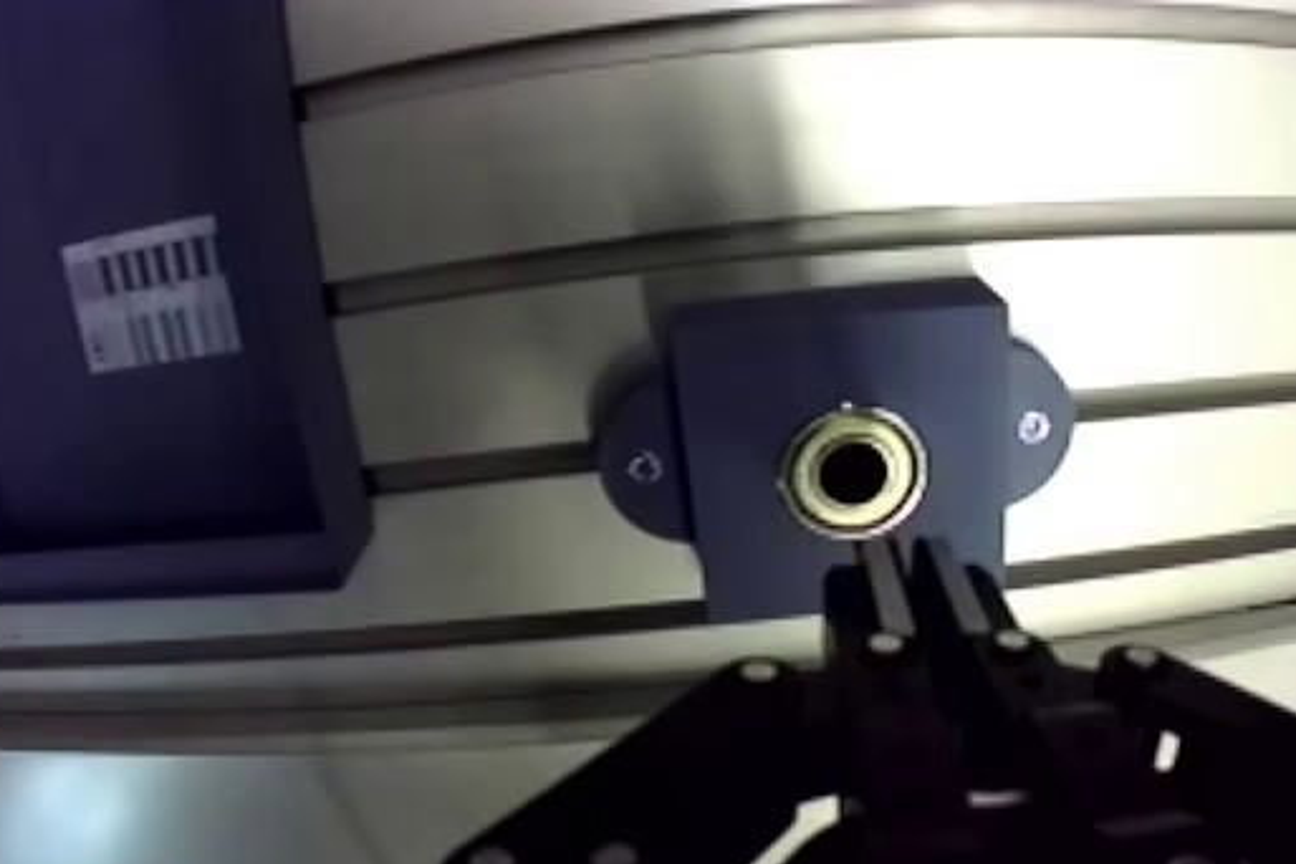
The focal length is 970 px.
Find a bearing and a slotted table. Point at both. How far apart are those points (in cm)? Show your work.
Bearing: pixel (807, 473), depth ≈ 22.0 cm
Slotted table: pixel (1183, 276), depth ≈ 22.7 cm
Offset across the image ≈ 11.2 cm
Depth offset = 22.7 - 22.0 = 0.7 cm
Straight-line distance = √(offset across the image² + depth offset²) = √(11.2² + 0.7²) = 11.2 cm
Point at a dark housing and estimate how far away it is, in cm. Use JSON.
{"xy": [933, 380], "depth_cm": 21.2}
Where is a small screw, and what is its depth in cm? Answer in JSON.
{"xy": [650, 463], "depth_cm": 23.6}
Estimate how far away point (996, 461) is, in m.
0.222
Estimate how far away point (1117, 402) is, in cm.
24.7
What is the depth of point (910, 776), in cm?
10.1
